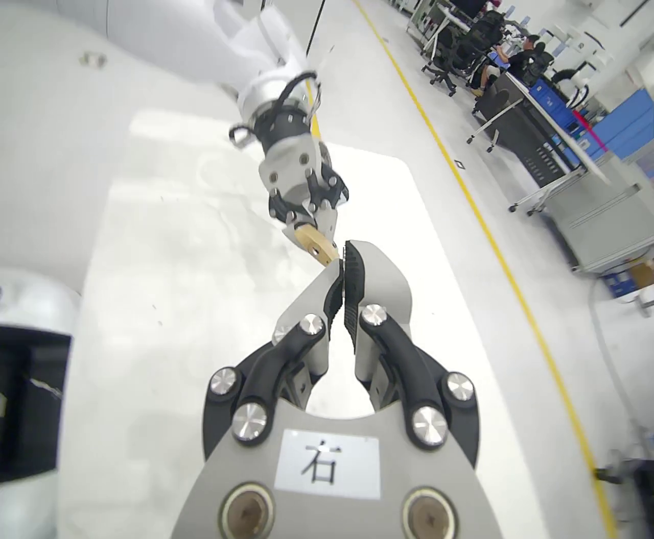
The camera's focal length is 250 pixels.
How far off is the brass lock @ (314, 246) from whoever took this picture, in millimetres?
roughly 233 mm
Identify whichever of point (137, 123) and point (129, 97) lies farther from the camera.
point (129, 97)
What's the depth of point (239, 350) in this frame, in millimetres?
roughly 297 mm
Estimate how far from the lens point (255, 195) is. Measure in millimetres.
roughly 423 mm
